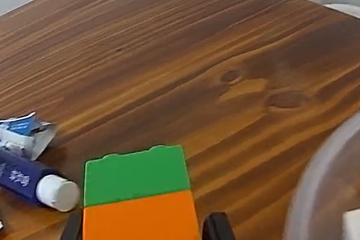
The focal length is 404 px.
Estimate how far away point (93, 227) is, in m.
0.107
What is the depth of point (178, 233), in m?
0.102
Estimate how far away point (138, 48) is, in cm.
44.3
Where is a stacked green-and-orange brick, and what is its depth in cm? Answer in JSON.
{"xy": [140, 225], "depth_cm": 10.5}
